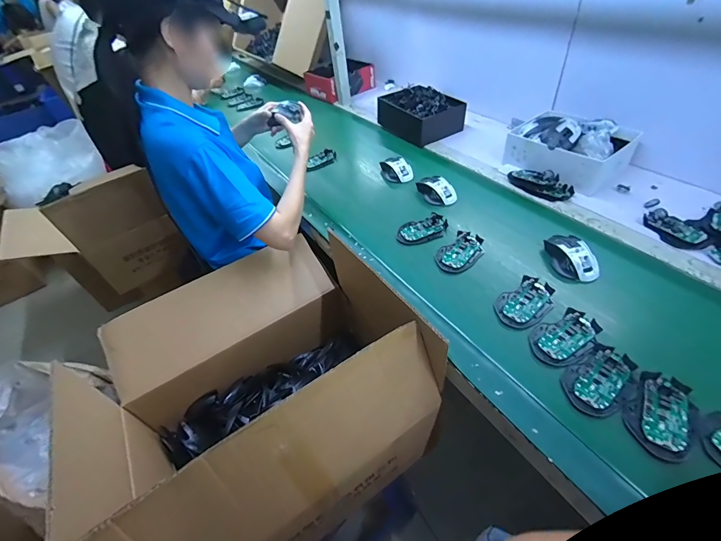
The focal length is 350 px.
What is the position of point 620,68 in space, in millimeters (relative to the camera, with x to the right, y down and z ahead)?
(617, -479, 826)

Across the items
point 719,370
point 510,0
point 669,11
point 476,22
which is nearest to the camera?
point 719,370

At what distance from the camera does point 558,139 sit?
82.2cm

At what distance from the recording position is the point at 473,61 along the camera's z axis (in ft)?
3.613

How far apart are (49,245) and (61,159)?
1097 mm

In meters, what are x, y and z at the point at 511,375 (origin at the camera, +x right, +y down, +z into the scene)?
(0.230, 0.159, 0.529)

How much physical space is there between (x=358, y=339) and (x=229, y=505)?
0.461 metres

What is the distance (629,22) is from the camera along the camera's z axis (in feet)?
2.474

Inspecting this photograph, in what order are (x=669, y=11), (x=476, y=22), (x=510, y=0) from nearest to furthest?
(x=669, y=11) < (x=510, y=0) < (x=476, y=22)

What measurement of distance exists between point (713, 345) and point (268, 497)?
0.677 meters

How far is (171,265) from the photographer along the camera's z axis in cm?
128.8

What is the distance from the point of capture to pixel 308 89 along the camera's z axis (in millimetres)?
1469

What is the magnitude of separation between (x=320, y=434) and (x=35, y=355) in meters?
1.743

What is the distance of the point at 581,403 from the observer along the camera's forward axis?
47.6 centimetres

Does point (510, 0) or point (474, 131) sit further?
point (474, 131)

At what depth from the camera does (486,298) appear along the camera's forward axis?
0.622 meters

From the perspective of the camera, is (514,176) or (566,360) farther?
(514,176)

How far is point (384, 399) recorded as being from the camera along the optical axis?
0.554m

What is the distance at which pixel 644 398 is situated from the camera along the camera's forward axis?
1.531 feet

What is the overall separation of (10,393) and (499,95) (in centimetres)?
155.1

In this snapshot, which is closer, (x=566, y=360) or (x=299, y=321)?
(x=566, y=360)

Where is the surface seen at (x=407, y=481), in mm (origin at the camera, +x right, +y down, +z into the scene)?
(138, 621, 1024)

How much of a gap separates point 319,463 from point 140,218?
1.055 meters
